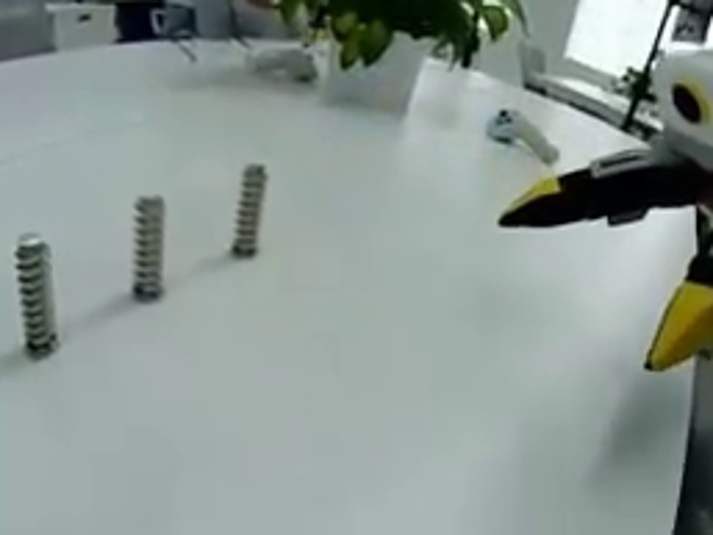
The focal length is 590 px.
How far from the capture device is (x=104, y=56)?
104.5cm

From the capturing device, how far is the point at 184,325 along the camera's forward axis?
0.932ft

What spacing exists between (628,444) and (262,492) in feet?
0.66

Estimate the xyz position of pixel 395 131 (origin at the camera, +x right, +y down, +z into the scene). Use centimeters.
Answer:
(5.3, -18.3, 76.6)

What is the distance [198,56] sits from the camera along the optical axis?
3.640 feet

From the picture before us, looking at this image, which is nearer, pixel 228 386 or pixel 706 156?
pixel 228 386

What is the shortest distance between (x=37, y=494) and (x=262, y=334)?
141 millimetres

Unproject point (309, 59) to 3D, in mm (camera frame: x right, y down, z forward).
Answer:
(-71, -371, 987)

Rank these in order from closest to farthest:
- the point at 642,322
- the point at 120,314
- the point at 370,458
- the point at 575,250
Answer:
the point at 370,458
the point at 120,314
the point at 642,322
the point at 575,250

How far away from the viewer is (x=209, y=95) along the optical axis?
78.0 centimetres

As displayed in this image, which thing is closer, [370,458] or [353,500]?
[353,500]

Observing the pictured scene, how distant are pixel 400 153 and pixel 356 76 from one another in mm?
262

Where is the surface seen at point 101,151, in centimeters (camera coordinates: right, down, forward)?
(-23.0, -12.1, 50.8)

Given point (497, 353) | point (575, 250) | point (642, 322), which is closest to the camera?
point (497, 353)

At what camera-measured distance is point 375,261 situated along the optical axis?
1.296ft

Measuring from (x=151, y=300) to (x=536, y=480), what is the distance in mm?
213

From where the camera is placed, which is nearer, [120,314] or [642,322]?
[120,314]

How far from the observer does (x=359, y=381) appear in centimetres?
27.4

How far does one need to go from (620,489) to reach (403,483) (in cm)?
11.6

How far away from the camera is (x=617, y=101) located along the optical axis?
12.249ft

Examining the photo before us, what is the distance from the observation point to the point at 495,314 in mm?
370

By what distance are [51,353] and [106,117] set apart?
1.491 ft

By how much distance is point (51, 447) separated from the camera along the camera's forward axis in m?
0.20
